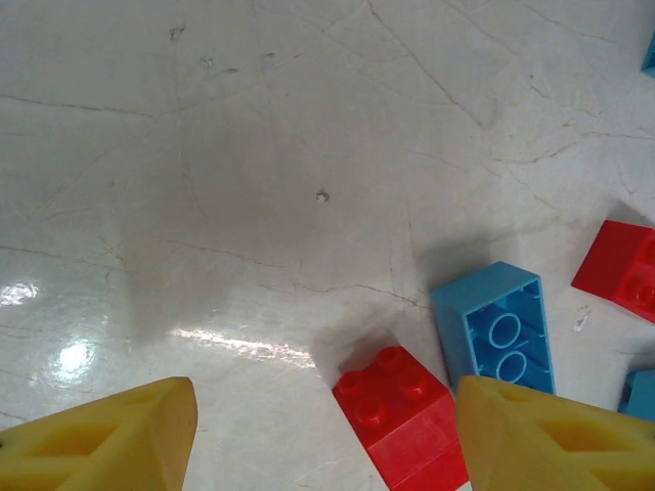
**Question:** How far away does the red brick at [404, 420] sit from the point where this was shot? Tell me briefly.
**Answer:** Along the camera's viewing axis, the red brick at [404, 420] is 12.1cm out.

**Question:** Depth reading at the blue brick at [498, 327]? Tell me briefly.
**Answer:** The blue brick at [498, 327] is at a depth of 14.2cm.

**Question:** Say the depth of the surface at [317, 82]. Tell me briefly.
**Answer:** Seen from the camera, the surface at [317, 82] lies at a depth of 12.0cm.

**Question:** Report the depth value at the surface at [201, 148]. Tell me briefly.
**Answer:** The camera sees the surface at [201, 148] at a depth of 11.4cm.

